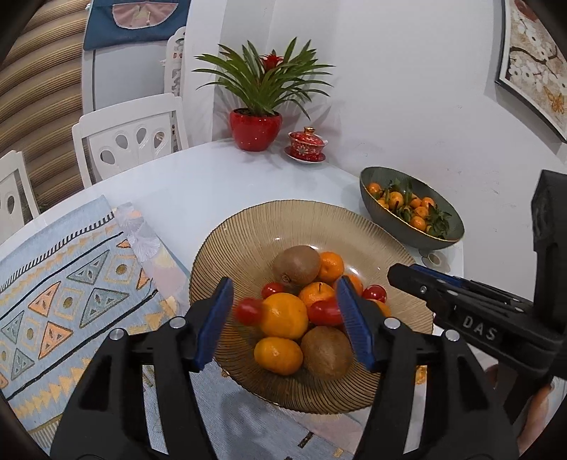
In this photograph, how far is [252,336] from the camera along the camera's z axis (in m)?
0.215

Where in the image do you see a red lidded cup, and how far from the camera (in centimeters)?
[307,145], 53.8 centimeters

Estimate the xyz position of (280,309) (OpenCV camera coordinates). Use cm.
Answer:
(-0.3, 8.0, 20.2)

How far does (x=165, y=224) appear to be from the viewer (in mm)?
327

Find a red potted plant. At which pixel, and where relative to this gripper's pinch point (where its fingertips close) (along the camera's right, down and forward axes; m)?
(255, 129), offset (-0.074, -0.295, 0.412)

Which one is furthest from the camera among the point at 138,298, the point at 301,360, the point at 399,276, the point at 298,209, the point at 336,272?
the point at 298,209

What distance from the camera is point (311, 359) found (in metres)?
0.166

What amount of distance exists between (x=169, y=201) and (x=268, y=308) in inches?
11.52

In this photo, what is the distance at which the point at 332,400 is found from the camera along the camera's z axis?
0.464 ft

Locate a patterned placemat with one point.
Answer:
[71, 294]

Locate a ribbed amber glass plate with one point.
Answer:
[284, 219]

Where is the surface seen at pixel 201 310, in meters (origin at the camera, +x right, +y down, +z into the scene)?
(-0.035, 0.036, 0.085)

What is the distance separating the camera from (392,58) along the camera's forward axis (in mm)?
373

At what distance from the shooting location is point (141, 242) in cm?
27.0

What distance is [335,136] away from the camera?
0.586 m

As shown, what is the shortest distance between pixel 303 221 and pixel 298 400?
23.3 cm

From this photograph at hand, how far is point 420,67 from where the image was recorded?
13.52 inches

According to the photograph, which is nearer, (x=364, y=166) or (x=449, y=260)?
(x=449, y=260)

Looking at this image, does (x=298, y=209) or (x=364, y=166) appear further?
(x=364, y=166)

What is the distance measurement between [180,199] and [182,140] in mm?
348

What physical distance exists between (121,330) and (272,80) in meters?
0.585

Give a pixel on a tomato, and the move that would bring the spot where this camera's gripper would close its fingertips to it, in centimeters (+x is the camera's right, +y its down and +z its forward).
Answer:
(248, 311), offset (-3.1, 4.1, 5.2)

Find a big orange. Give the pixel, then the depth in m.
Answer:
(284, 315), 0.198 m
